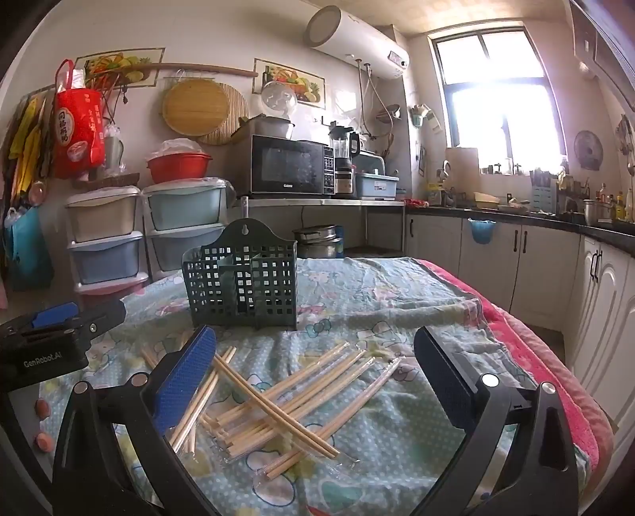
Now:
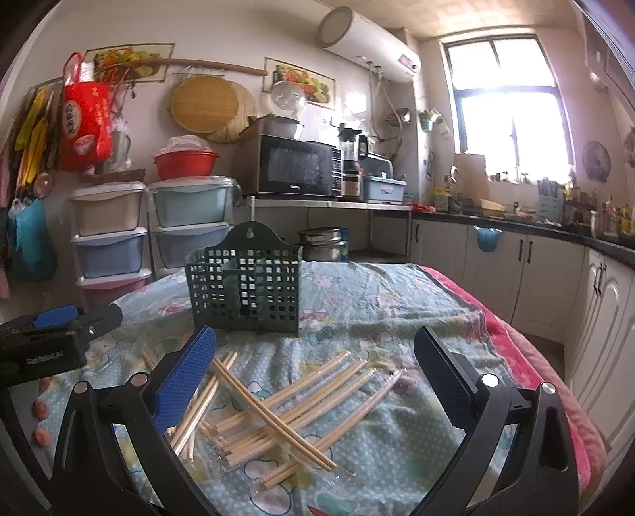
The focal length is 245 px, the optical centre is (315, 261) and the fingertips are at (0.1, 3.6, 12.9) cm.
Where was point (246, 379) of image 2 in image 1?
[246, 373]
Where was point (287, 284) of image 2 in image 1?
[284, 278]
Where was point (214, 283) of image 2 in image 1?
[211, 280]
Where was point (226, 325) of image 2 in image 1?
[224, 322]
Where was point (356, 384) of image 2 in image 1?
[356, 372]
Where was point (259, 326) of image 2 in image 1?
[257, 322]
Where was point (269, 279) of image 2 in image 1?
[265, 274]
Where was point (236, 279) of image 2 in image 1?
[232, 275]
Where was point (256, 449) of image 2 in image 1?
[258, 440]
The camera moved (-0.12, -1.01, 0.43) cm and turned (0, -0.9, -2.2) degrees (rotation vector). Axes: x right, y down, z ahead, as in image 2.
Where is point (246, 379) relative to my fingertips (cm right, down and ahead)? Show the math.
Same point in image 1: (246, 373)
Lens distortion: too large to triangulate
Estimated depth ~ 23.9 cm
Right of the camera ~ -7.6 cm
Down from the camera ~ 13.1 cm
Offset = (right, down, depth) - fingertips = (-7.6, 13.1, 23.9) - (0.1, 3.6, 12.9) = (-7.7, 9.5, 11.0) cm
Would the fingertips close on that exact spot? no
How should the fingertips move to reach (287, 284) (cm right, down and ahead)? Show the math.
Same point in image 1: (284, 278)
Lens distortion: small
Corrected for the turn = (284, 278) rotated by (0, 0.9, 2.2) degrees = (287, 277)
Shift in y = 277 - 284 = -7 px, too small to triangulate
Estimated depth ~ 33.2 cm
Right of the camera = (x - centre x) * depth / focal length = (287 - 315) * 33.2 / 245 = -3.8 cm
Down from the camera = (y - centre y) * depth / focal length = (284 - 261) * 33.2 / 245 = 3.1 cm
Offset = (right, down, depth) - fingertips = (-3.8, 3.1, 33.2) - (0.1, 3.6, 12.9) = (-3.9, -0.5, 20.3) cm
Would the fingertips close on that exact spot? no
